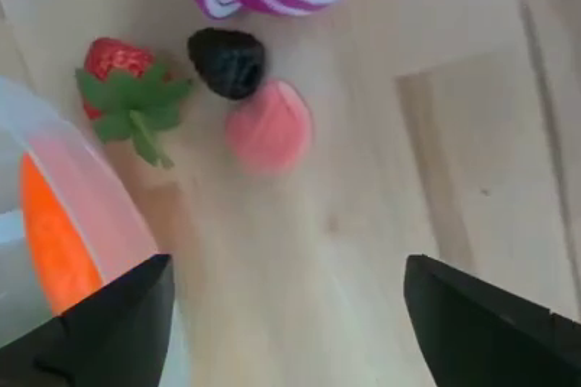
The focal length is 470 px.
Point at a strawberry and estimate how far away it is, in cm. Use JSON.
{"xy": [126, 81], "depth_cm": 15.0}
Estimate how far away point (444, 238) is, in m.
0.175
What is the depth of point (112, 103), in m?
0.153
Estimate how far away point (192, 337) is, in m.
0.205
